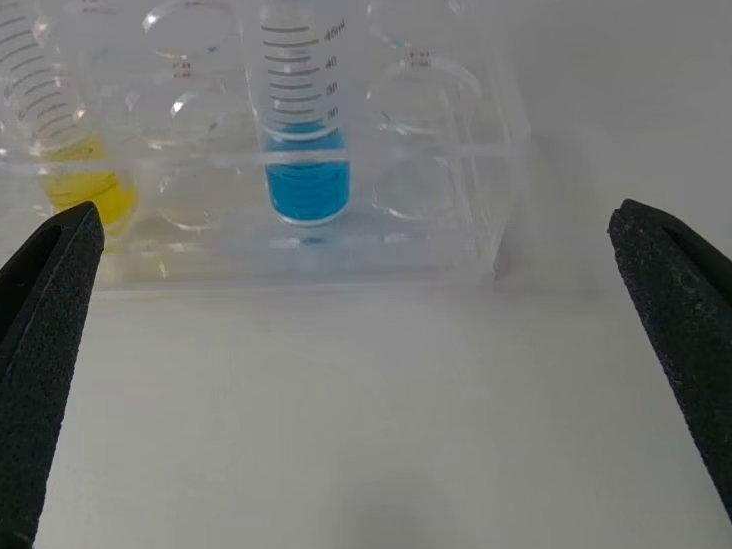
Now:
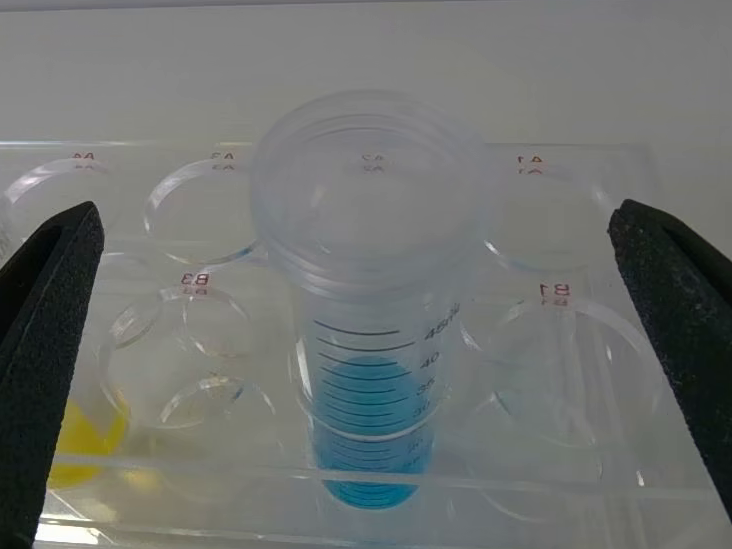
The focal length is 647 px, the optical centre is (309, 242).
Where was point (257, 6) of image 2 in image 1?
out of view
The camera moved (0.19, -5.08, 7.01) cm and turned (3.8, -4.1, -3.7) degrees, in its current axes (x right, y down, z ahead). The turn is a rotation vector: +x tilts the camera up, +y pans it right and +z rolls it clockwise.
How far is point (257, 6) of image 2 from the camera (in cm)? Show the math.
Same point in image 1: out of view, so can't triangulate
Estimated depth ≈ 33.5 cm
